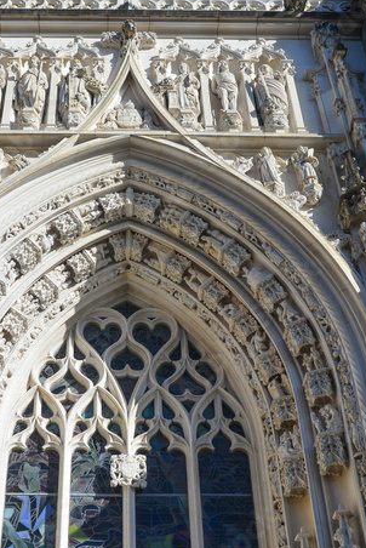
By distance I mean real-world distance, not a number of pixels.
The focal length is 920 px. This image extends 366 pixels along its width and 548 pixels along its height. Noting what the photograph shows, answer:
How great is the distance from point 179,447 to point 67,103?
4.48 meters

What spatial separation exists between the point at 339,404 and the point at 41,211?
12.7 feet

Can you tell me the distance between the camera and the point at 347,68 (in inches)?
457

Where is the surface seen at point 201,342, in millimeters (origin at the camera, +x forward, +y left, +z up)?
(10352, -211, -773)

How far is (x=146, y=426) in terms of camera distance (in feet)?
31.7

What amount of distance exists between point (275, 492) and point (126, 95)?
5.36 metres

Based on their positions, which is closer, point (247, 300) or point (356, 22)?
point (247, 300)

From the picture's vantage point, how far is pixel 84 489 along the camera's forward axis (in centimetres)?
912

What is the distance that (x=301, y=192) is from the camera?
10.3 m

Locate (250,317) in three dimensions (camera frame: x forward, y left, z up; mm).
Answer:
(9814, -708, -462)

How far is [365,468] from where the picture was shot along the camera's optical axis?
26.2ft

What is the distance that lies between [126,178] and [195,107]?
1.42 m

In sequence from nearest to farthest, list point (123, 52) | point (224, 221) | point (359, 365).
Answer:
1. point (359, 365)
2. point (224, 221)
3. point (123, 52)

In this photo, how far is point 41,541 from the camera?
8675 mm

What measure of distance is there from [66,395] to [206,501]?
1.91 meters

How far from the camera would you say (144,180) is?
10.7 metres

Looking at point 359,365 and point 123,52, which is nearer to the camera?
point 359,365

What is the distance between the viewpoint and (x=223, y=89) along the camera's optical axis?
38.1ft

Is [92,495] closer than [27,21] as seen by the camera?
Yes

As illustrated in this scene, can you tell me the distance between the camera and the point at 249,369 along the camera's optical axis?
31.9 feet

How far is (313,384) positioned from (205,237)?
7.55 ft

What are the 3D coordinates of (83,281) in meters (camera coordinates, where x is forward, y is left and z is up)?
(10.49, 1.14, -0.09)

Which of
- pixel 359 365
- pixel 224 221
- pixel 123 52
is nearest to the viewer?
pixel 359 365
